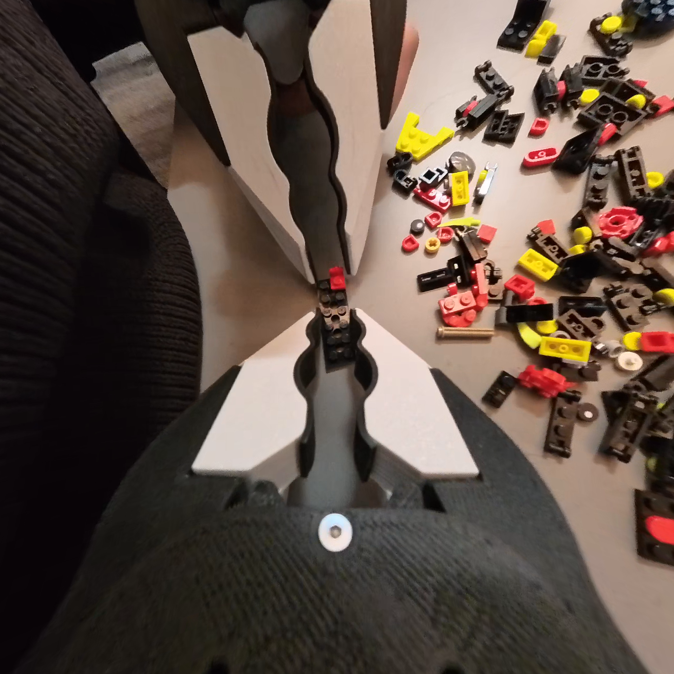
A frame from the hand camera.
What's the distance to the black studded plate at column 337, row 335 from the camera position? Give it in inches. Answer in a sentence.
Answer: That's 6.0 inches.
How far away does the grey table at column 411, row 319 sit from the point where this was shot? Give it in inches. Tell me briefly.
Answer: Roughly 5.9 inches.
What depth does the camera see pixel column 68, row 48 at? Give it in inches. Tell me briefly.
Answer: Roughly 8.3 inches.
